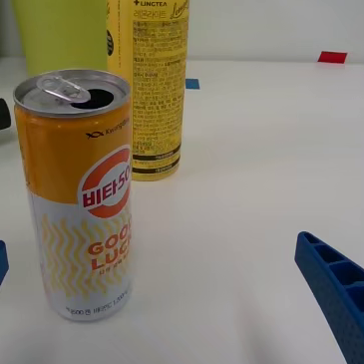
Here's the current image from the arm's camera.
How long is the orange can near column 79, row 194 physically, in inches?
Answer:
5.5 in
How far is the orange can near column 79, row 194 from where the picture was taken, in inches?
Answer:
6.8 in
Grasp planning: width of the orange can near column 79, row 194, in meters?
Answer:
0.047 m
